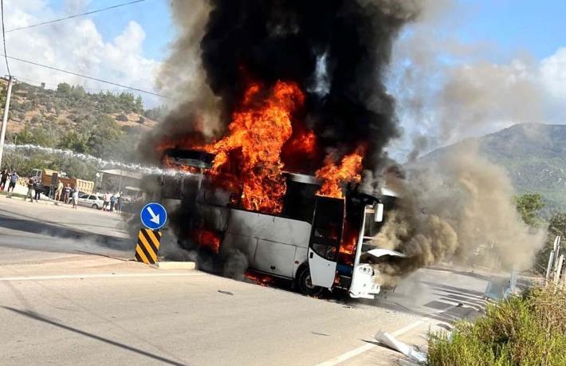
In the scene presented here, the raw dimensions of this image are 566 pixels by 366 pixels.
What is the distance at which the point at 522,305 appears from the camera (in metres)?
9.27

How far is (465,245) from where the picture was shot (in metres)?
16.4

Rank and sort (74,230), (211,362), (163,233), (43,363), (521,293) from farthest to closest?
1. (74,230)
2. (163,233)
3. (521,293)
4. (211,362)
5. (43,363)

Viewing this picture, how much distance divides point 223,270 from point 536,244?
1351 cm

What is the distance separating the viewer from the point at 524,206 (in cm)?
5953

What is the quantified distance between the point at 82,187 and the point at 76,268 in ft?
163

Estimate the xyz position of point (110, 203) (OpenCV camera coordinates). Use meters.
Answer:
(-14.77, 1.77, 47.16)

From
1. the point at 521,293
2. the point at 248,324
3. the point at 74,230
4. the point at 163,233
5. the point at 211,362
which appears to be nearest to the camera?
the point at 211,362

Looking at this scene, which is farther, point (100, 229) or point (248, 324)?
point (100, 229)

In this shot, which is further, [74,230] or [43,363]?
[74,230]

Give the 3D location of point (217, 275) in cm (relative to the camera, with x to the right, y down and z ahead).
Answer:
(-179, 252, 1502)

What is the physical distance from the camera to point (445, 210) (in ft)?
50.3

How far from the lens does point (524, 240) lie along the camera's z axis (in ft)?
72.4

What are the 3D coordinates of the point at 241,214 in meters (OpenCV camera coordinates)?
(-1.16, 0.86, 15.24)

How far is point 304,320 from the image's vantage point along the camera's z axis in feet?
35.0

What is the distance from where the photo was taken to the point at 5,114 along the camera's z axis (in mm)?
30422

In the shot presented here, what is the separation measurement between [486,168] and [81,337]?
17556mm

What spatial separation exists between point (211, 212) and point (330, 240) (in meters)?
3.91

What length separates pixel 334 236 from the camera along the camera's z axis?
13.6 metres

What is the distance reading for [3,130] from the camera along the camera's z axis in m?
30.4

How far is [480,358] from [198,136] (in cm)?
1472

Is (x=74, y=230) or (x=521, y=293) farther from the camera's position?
(x=74, y=230)

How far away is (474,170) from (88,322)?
16.4m
